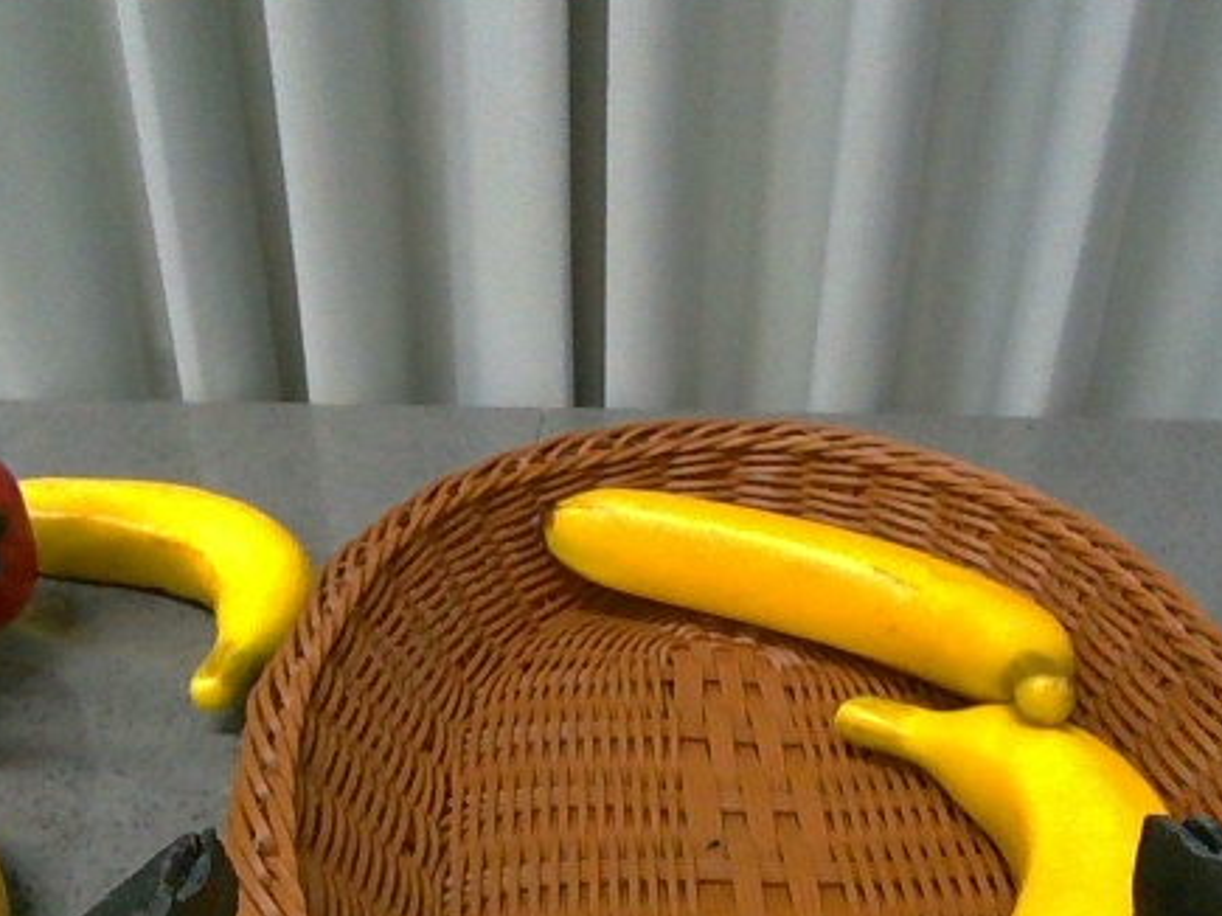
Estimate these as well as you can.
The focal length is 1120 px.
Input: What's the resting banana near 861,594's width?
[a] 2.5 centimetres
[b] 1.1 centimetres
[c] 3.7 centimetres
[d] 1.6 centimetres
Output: c
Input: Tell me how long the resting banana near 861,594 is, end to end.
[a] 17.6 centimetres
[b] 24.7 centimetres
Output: a
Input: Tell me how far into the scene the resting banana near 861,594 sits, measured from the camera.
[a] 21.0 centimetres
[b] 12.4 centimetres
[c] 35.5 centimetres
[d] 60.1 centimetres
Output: c
